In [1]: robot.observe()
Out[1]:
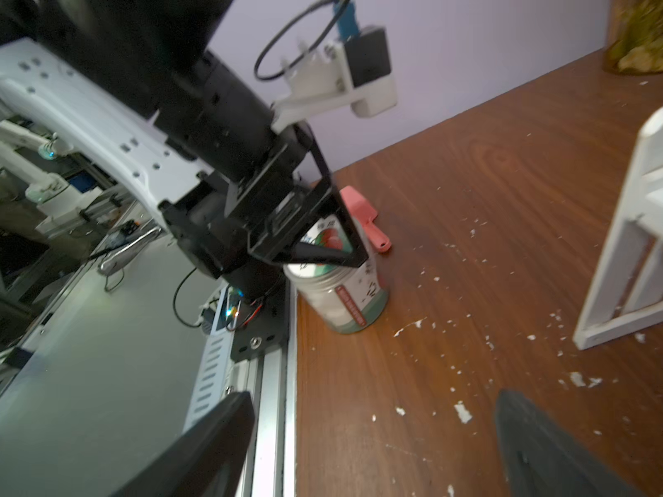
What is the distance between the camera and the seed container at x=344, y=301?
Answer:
11 in
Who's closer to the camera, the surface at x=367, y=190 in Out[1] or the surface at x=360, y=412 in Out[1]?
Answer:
The surface at x=360, y=412 in Out[1]
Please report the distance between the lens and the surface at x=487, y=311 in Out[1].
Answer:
10 in
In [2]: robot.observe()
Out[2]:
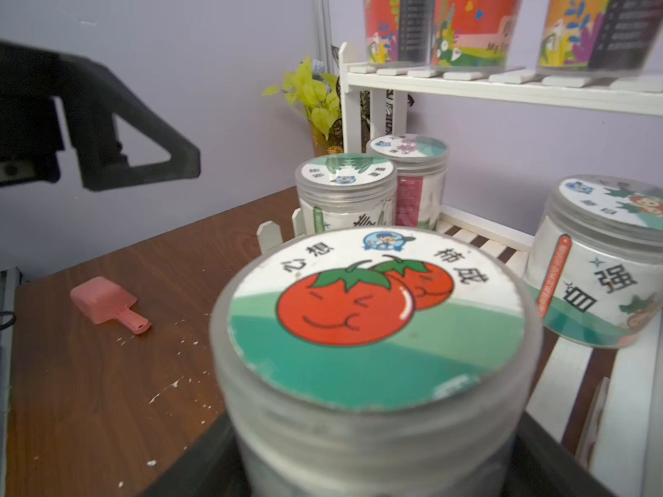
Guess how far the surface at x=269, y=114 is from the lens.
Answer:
29 in
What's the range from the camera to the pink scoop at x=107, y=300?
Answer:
18 in
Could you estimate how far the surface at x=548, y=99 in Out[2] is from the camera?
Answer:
6 in
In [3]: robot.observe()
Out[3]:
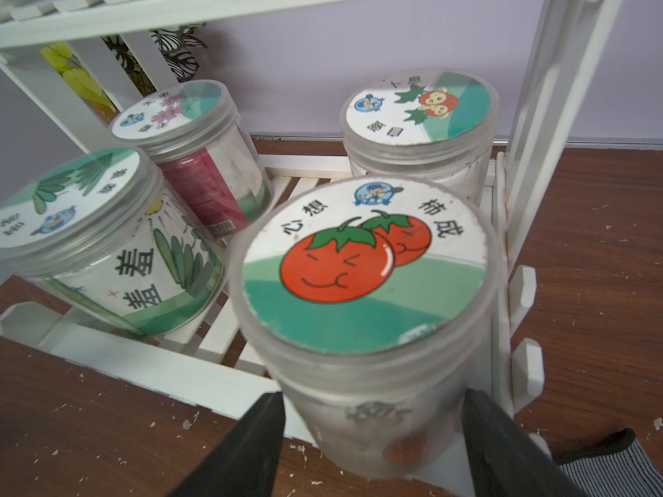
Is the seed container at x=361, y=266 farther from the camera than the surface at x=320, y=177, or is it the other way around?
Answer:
The surface at x=320, y=177
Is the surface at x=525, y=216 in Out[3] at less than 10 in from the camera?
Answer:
Yep
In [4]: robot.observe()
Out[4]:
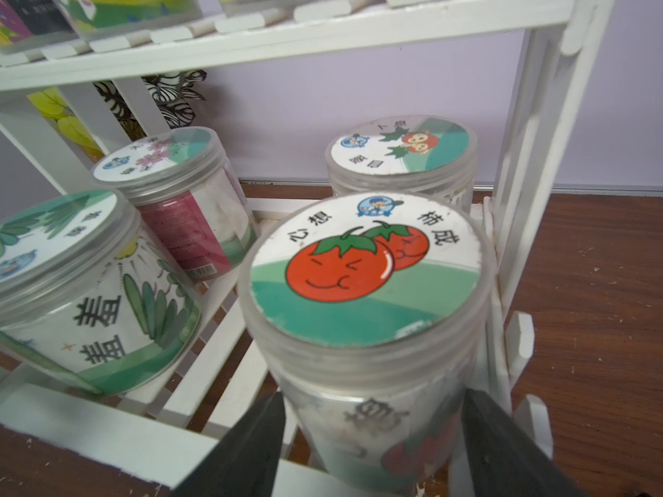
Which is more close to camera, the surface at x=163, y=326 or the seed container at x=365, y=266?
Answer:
The seed container at x=365, y=266
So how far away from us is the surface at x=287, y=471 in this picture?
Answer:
5 in
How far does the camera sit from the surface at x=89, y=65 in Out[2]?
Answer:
7 in
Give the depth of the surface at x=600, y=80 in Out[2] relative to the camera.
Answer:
5 in
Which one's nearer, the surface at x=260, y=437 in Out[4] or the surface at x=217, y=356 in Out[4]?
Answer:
The surface at x=260, y=437 in Out[4]
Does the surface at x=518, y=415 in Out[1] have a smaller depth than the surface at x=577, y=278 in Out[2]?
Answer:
Yep
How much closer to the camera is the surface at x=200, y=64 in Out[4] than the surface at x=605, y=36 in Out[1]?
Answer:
14 in
